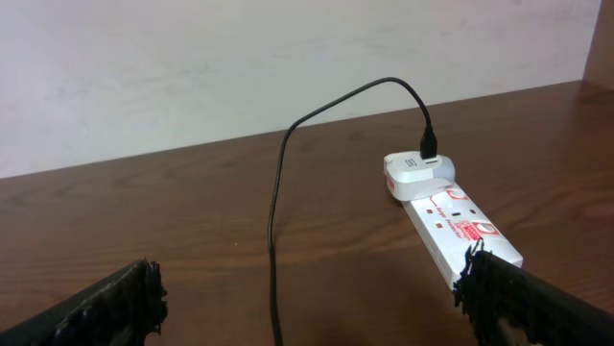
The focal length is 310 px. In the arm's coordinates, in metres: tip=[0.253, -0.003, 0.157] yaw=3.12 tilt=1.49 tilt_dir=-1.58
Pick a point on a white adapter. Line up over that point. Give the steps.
White adapter: at (418, 177)
Spot straight below the gripper: below the image
Offset right in the image ≈ 0.102 m
Offset up in the image ≈ 0.219 m
Image right, in the arm's axes = (cos(yaw), sin(yaw)) = (cos(3.12), sin(3.12)) = (-1.000, 0.022)
Image up, in the arm's axes = (-sin(yaw), cos(yaw)) = (-0.022, -1.000)
Move = offset right × image right + offset up × image up = 0.102 × (-1.000, 0.022) + 0.219 × (-0.022, -1.000) = (-0.107, -0.217) m
Goal = tip + move = (0.253, -0.003) + (-0.107, -0.217) = (0.146, -0.220) m
Distance to move = √((-0.107)² + (-0.217)²) = 0.242 m
Lined up before the move (within 0.02 m)? 0.242 ≥ 0.02, so no
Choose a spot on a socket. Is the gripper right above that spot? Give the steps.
Socket: at (451, 221)
Spot straight below the gripper: below the image
Offset right in the image ≈ 0.121 m
Offset up in the image ≈ 0.177 m
Image right, in the arm's axes = (cos(yaw), sin(yaw)) = (cos(3.12), sin(3.12)) = (-1.000, 0.022)
Image up, in the arm's axes = (-sin(yaw), cos(yaw)) = (-0.022, -1.000)
Move = offset right × image right + offset up × image up = 0.121 × (-1.000, 0.022) + 0.177 × (-0.022, -1.000) = (-0.125, -0.174) m
Goal = tip + move = (0.253, -0.003) + (-0.125, -0.174) = (0.128, -0.177) m
Distance to move = √((-0.125)² + (-0.174)²) = 0.214 m
Lined up (within 0.02 m)? 0.214 ≥ 0.02, so no
